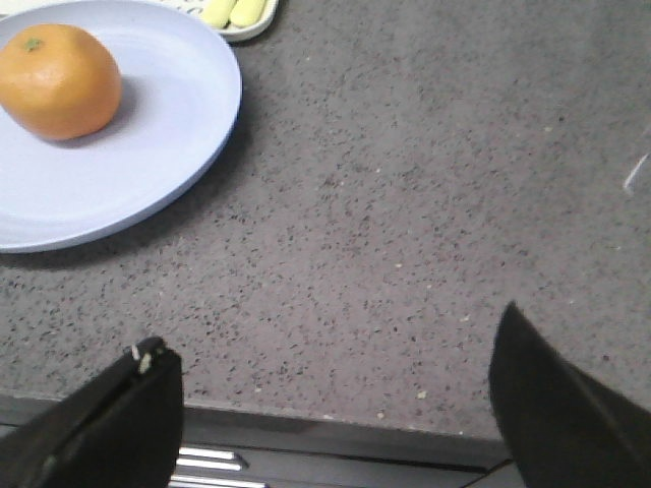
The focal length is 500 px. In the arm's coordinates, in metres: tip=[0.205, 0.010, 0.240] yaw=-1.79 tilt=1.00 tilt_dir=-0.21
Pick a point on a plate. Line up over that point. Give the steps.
Plate: pixel (73, 192)
Where the gripper would land: (342, 483)
Error right in the image ≈ -0.159 m
Error up in the image ≈ 0.162 m
Image right, in the arm's axes = (cos(yaw), sin(yaw)) = (cos(-1.79), sin(-1.79)) = (-0.217, -0.976)
Image up, in the arm's axes = (-sin(yaw), cos(yaw)) = (0.976, -0.217)
Move = error right × image right + error up × image up = -0.159 × (-0.217, -0.976) + 0.162 × (0.976, -0.217) = (0.193, 0.120) m
Goal = tip + move = (0.205, 0.010) + (0.193, 0.120) = (0.398, 0.130) m
Distance to move = √(0.193² + 0.120²) = 0.227 m
Lined up before moving (within 0.02 m)? 0.227 ≥ 0.02, so no
